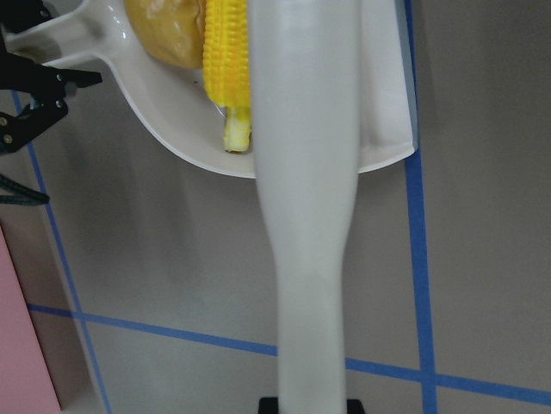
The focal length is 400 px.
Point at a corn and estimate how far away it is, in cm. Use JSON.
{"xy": [225, 52], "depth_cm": 22.8}
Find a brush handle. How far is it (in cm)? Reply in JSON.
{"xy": [303, 40], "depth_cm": 10.1}
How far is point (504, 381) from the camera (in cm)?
25.7
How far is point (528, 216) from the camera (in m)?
0.224
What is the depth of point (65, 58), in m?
0.271
